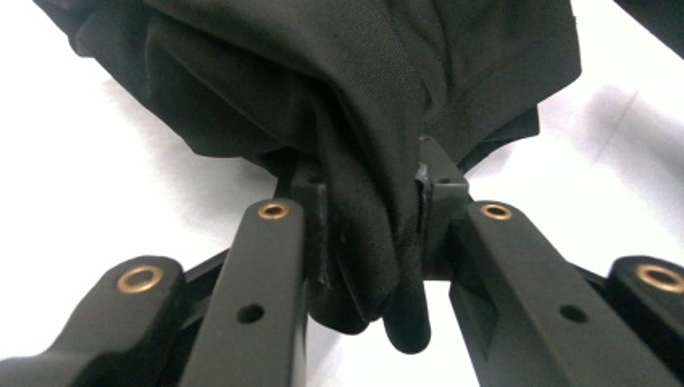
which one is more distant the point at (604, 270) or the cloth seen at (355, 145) point at (604, 270)
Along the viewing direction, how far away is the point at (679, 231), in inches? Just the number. 9.6
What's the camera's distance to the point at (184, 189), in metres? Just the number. 0.147
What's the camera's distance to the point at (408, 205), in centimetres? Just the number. 8.3
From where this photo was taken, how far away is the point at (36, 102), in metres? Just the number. 0.142
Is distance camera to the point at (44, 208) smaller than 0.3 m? Yep
